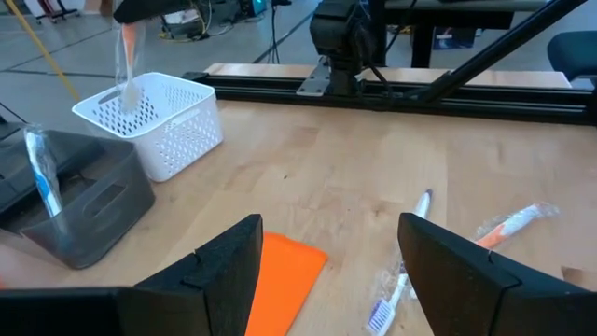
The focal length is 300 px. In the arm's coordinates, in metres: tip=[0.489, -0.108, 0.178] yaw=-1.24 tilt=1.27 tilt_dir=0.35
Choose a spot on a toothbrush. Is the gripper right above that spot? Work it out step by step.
Toothbrush: pixel (382, 315)
Where the gripper would land: below the picture
Gap right in the picture: about 0.046 m
Gap up in the picture: about 0.051 m
Picture right, in the arm's axes = (cos(yaw), sin(yaw)) = (cos(-1.24), sin(-1.24)) = (0.325, -0.946)
Picture up, in the arm's axes = (-sin(yaw), cos(yaw)) = (0.946, 0.325)
Move = gap right * picture right + gap up * picture up = 0.046 * (0.325, -0.946) + 0.051 * (0.946, 0.325) = (0.063, -0.027) m
Goal = tip + move = (0.489, -0.108) + (0.063, -0.027) = (0.552, -0.135) m
Length of the move = sqrt(0.063^2 + (-0.027)^2) = 0.069 m
Lined up (within 0.02 m)? 0.069 >= 0.02, so no
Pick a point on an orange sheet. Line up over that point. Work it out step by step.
Orange sheet: pixel (293, 261)
Where the gripper would land: below the picture
Gap right in the picture: about -0.031 m
Gap up in the picture: about 0.110 m
Picture right, in the arm's axes = (cos(yaw), sin(yaw)) = (cos(-1.24), sin(-1.24)) = (0.325, -0.946)
Picture up, in the arm's axes = (-sin(yaw), cos(yaw)) = (0.946, 0.325)
Move = gap right * picture right + gap up * picture up = -0.031 * (0.325, -0.946) + 0.110 * (0.946, 0.325) = (0.094, 0.065) m
Goal = tip + move = (0.489, -0.108) + (0.094, 0.065) = (0.583, -0.043) m
Length of the move = sqrt(0.094^2 + 0.065^2) = 0.114 m
Lined up already (within 0.02 m)? 0.114 >= 0.02, so no
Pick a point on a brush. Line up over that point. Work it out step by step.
Brush: pixel (129, 48)
Where the gripper would land: below the picture
Gap right in the picture: about -0.194 m
Gap up in the picture: about 0.257 m
Picture right, in the arm's axes = (cos(yaw), sin(yaw)) = (cos(-1.24), sin(-1.24)) = (0.325, -0.946)
Picture up, in the arm's axes = (-sin(yaw), cos(yaw)) = (0.946, 0.325)
Move = gap right * picture right + gap up * picture up = -0.194 * (0.325, -0.946) + 0.257 * (0.946, 0.325) = (0.180, 0.267) m
Goal = tip + move = (0.489, -0.108) + (0.180, 0.267) = (0.669, 0.159) m
Length of the move = sqrt(0.180^2 + 0.267^2) = 0.322 m
Lined up already (within 0.02 m)? 0.322 >= 0.02, so no
